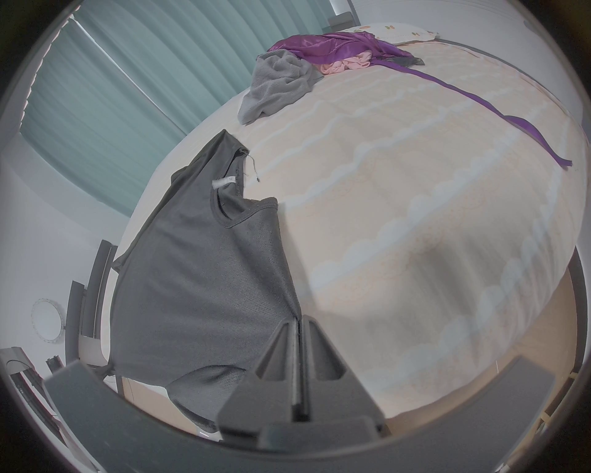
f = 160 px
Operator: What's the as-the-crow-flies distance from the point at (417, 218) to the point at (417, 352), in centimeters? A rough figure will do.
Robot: roughly 9 cm
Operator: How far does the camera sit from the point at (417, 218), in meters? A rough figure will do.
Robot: About 0.10 m from the camera.
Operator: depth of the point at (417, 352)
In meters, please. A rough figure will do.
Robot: Maybe 0.07 m.
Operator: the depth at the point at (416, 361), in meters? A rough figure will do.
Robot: I'd say 0.06 m.
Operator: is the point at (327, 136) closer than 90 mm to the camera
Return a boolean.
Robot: false
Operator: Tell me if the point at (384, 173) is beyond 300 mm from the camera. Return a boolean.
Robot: false
